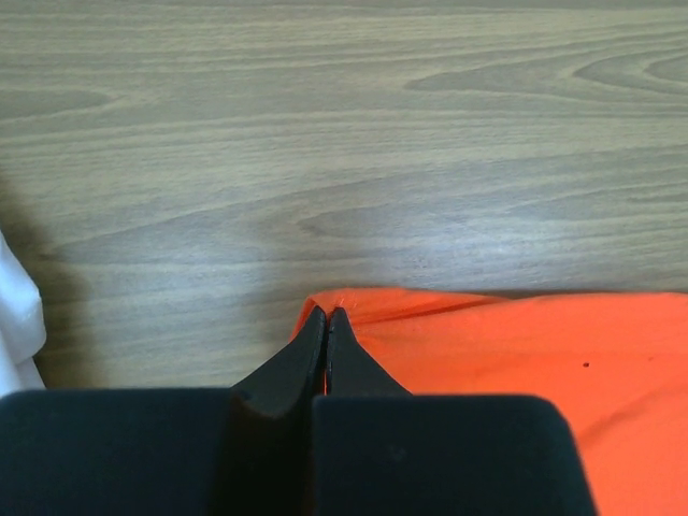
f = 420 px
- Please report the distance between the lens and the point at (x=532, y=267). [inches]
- Approx. 9.1 inches.
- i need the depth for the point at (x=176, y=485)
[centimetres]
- Approx. 2.9 centimetres.
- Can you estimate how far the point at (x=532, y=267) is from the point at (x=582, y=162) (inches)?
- Approx. 2.6 inches.
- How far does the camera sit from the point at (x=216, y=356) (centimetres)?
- Approx. 20.8 centimetres.
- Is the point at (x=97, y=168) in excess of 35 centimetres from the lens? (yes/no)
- No.
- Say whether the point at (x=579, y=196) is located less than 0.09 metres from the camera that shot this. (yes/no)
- No.
